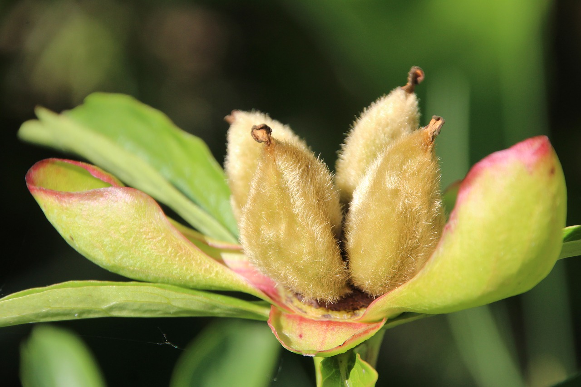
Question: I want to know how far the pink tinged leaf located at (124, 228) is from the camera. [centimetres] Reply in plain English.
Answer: Looking through the camera, the pink tinged leaf located at (124, 228) is about 10.3 cm away.

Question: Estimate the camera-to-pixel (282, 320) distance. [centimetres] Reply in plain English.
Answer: The depth of pixel (282, 320) is 10.6 cm.

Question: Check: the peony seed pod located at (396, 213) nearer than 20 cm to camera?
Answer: Yes

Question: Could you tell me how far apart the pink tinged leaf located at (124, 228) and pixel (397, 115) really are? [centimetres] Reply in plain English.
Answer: A string stretched from the pink tinged leaf located at (124, 228) to pixel (397, 115) would measure 4.1 cm.

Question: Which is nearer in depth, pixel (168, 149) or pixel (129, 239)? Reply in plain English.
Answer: Between pixel (168, 149) and pixel (129, 239), the one that comes first in depth is pixel (129, 239).

